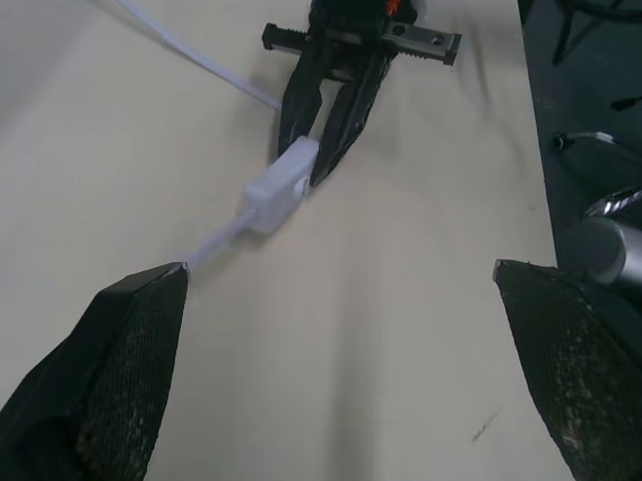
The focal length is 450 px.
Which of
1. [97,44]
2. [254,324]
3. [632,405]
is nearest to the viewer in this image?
[632,405]

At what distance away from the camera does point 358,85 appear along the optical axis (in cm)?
22.7

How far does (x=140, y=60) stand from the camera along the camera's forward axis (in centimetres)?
28.1

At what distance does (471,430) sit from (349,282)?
0.083m

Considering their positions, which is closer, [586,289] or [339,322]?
[586,289]

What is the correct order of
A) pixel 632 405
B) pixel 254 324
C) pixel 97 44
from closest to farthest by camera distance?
pixel 632 405 < pixel 254 324 < pixel 97 44

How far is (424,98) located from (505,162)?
0.223 ft

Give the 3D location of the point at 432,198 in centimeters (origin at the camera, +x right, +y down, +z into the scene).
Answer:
(6.3, -2.4, 25.4)

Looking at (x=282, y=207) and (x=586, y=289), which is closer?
(x=586, y=289)

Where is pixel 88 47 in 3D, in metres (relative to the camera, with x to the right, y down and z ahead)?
(-0.151, -0.126, 0.281)

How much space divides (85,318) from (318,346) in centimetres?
13.9

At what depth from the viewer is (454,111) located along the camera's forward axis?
0.983 feet

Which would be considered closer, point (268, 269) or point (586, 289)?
point (586, 289)

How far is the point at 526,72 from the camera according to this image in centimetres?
33.9

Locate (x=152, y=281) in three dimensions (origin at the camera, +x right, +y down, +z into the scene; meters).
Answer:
(-0.031, 0.008, 0.080)

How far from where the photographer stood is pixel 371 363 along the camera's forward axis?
0.653ft

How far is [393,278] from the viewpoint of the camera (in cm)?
22.4

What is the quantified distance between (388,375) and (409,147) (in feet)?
0.461

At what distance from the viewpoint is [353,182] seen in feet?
0.819

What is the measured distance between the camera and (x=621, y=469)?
65mm

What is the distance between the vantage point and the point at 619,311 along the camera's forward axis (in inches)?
2.79

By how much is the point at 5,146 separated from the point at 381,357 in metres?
0.225

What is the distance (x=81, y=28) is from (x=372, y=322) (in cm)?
27.1
